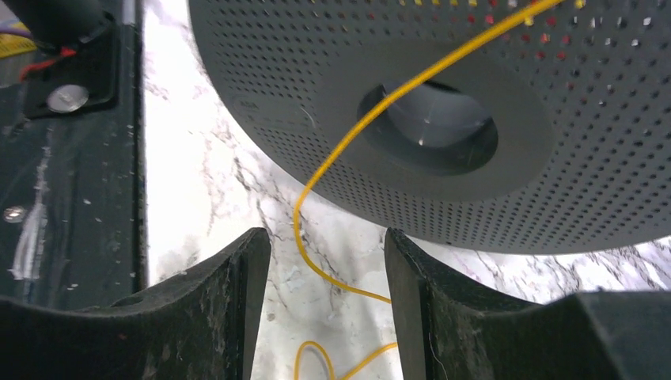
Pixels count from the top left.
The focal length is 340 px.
Query: If the end effector travels 10cm straight along where it's pointed, does it stop short of the yellow plate located at (x=17, y=45)? (Y/N)
Result: Y
Query: How far must I translate sideways so my jaws align with the yellow plate located at (x=17, y=45)? Report lengths in cm. A rough figure will do. Use signs: + is left.
Result: 29
Query: What lateral offset separates the perforated flange located at (x=566, y=193) from the gripper's fingertips? Report lengths in cm. A rough figure will do. Count left as positive.
Result: -9
